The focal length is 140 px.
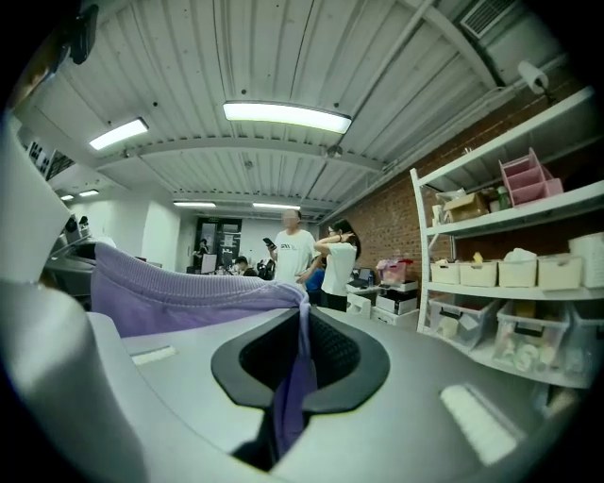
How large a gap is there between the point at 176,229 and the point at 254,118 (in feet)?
14.345

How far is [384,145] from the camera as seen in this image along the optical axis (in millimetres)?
1776

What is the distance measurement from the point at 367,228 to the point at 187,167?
12.444ft

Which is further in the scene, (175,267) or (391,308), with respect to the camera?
(175,267)

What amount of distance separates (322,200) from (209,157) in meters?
2.985

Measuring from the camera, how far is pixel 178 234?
3.680 m

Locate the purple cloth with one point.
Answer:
(178, 291)

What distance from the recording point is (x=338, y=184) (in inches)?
122.16

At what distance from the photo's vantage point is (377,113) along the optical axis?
1.256 metres

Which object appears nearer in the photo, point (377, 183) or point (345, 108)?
point (345, 108)

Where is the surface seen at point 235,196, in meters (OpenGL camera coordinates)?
(-1.850, 1.103, -3.548)

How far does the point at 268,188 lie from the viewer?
3338 millimetres

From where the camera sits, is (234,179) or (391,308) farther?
(234,179)

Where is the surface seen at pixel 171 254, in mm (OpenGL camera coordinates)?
(-3949, -498, -3317)

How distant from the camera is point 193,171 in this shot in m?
2.353

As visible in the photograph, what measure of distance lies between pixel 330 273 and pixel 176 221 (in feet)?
15.822

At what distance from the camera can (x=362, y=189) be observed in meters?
2.726

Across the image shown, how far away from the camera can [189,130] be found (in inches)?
54.19
